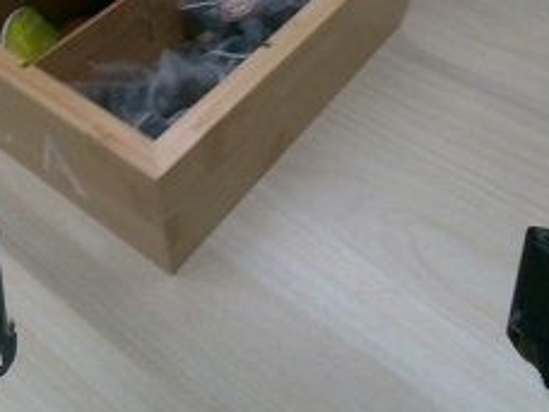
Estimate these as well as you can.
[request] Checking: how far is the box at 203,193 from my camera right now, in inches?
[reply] 8.5
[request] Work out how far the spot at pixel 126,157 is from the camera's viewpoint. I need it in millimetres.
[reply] 178
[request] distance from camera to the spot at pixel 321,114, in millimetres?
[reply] 300
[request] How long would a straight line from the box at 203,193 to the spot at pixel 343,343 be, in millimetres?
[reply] 87
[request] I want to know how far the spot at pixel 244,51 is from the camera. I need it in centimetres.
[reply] 25.5
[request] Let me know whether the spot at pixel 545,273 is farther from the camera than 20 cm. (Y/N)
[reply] N
